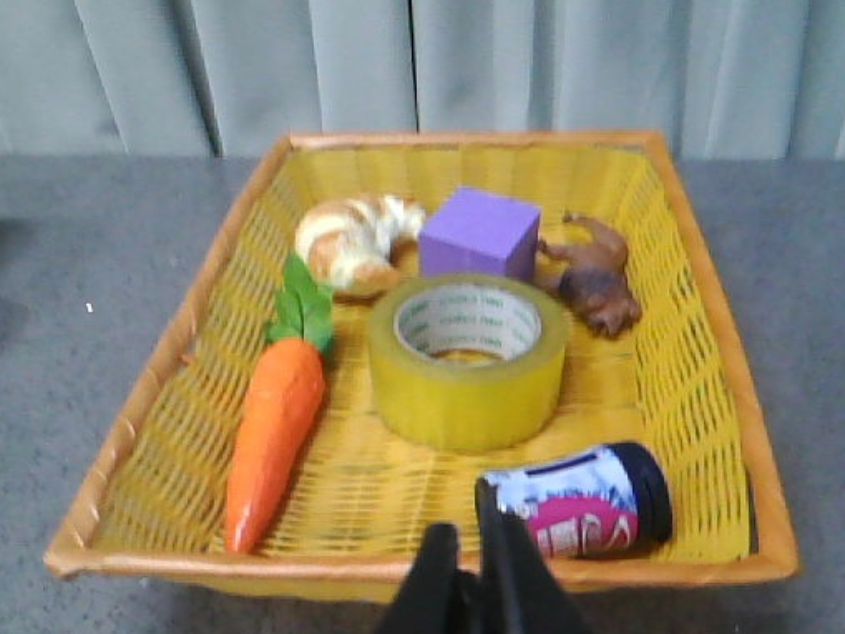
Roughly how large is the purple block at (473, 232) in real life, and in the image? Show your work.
Real size ≈ 7.3 cm
Edges: (423, 229), (537, 237)
Size in the image = √((537 - 423)² + (237 - 229)²) = 114 px
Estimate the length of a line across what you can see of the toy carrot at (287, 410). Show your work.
Real size ≈ 3.7 cm
Edges: (246, 398), (314, 419)
Size in the image = √((314 - 246)² + (419 - 398)²) = 71 px
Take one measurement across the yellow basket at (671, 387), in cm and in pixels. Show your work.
Real size ≈ 29.7 cm
Edges: (144, 369), (745, 363)
Size in the image = √((745 - 144)² + (369 - 363)²) = 601 px
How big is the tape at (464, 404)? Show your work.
Real size ≈ 10.1 cm
Edges: (371, 363), (561, 363)
Size in the image = 561 - 371 = 190 px
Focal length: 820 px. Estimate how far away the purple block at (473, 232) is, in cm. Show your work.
Distance = focal length × real size / size in the image = 820 × 7.3 / 114 = 52.5 cm
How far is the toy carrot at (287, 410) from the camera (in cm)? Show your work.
Distance = focal length × real size / size in the image = 820 × 3.7 / 71 = 42.7 cm
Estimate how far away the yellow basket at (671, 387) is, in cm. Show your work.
Distance = focal length × real size / size in the image = 820 × 29.7 / 601 = 40.5 cm
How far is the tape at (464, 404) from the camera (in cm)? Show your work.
Distance = focal length × real size / size in the image = 820 × 10.1 / 190 = 43.6 cm
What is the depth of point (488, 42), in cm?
70.8
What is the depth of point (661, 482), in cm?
36.0
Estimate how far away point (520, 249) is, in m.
0.508
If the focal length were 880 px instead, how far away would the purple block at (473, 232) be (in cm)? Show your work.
Distance = focal length × real size / size in the image = 880 × 7.3 / 114 = 56.4 cm
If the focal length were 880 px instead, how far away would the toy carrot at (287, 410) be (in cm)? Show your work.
Distance = focal length × real size / size in the image = 880 × 3.7 / 71 = 45.9 cm
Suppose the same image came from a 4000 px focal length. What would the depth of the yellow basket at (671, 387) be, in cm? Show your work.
Distance = focal length × real size / size in the image = 4000 × 29.7 / 601 = 197.7 cm
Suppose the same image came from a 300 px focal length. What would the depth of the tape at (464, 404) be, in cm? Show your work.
Distance = focal length × real size / size in the image = 300 × 10.1 / 190 = 15.9 cm
